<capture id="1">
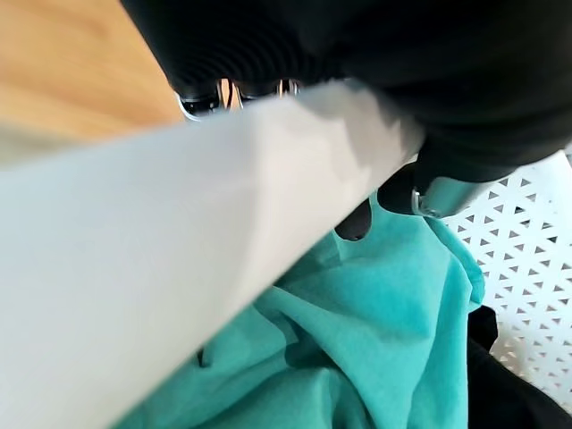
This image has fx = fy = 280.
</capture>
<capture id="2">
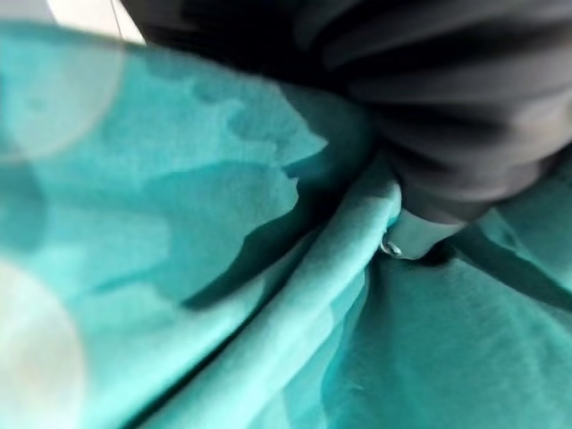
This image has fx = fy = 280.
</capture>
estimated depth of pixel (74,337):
7 cm.
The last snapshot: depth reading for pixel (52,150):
7 cm.
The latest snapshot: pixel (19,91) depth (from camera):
7 cm.
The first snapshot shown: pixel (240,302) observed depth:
6 cm.
